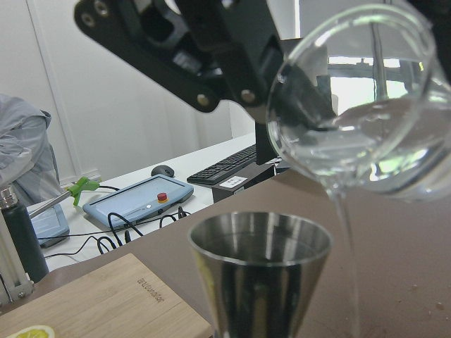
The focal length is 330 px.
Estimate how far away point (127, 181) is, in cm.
126.3
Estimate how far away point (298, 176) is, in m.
0.877
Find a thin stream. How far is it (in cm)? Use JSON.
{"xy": [344, 239], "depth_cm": 58.6}
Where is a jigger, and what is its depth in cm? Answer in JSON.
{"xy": [260, 272], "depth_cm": 8.8}
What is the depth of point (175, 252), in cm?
59.9
